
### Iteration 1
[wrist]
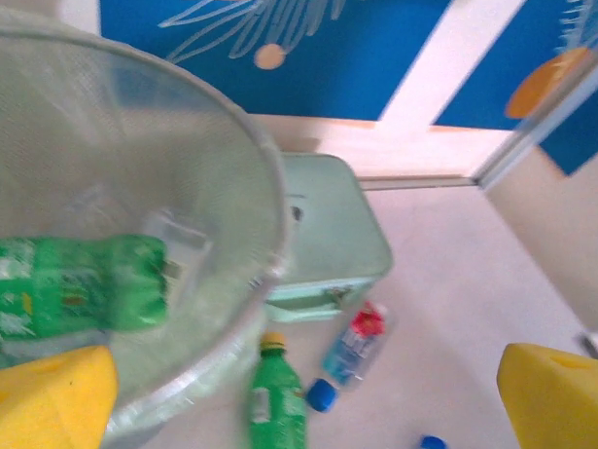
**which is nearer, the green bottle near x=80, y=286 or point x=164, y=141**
the green bottle near x=80, y=286

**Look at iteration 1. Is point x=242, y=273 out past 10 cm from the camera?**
yes


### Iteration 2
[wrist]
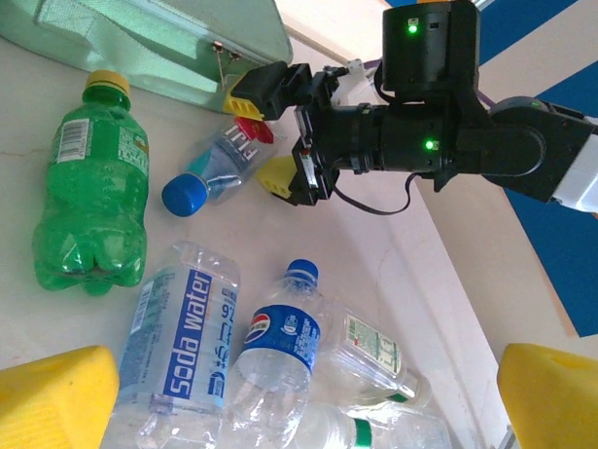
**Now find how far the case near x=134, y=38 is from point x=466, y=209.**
approximately 67.1 cm

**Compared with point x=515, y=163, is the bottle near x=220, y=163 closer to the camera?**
no

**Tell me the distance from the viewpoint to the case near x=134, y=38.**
approximately 29.6 cm


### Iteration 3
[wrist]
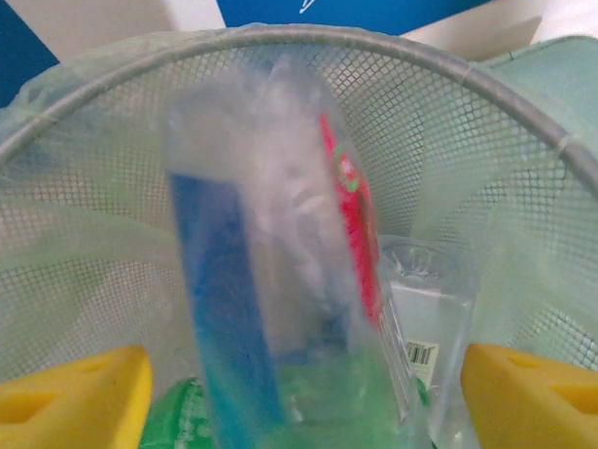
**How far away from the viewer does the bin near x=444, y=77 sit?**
approximately 14.1 cm

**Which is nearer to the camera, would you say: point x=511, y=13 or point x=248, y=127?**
point x=248, y=127

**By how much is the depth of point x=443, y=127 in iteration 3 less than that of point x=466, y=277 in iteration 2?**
61.5 cm

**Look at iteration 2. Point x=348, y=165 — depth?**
approximately 33.1 cm


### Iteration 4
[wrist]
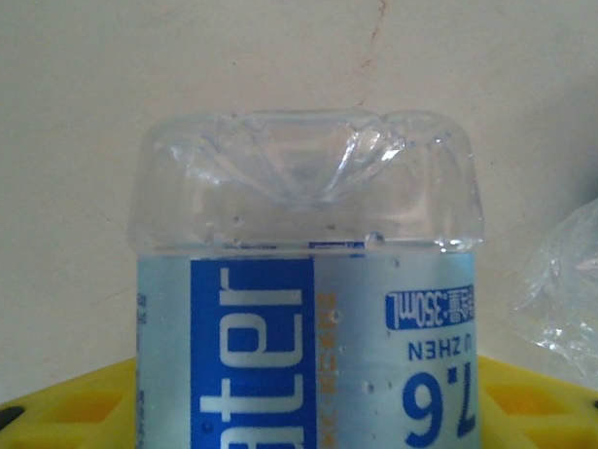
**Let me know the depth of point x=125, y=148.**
approximately 10.6 cm

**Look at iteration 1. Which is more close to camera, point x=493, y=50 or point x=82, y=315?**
point x=82, y=315

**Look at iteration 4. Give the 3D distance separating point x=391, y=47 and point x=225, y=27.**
approximately 4.9 cm

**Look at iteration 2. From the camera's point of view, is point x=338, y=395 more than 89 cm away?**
no

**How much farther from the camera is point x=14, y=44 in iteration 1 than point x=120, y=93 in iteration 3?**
7.9 cm

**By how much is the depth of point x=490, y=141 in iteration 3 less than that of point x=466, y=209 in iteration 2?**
62.7 cm

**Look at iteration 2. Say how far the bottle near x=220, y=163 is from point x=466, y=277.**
approximately 61.2 cm

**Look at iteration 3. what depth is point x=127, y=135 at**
approximately 18.6 cm

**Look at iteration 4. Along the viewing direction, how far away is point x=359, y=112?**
approximately 11.0 cm

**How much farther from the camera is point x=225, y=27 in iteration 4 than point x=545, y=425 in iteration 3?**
4.6 cm

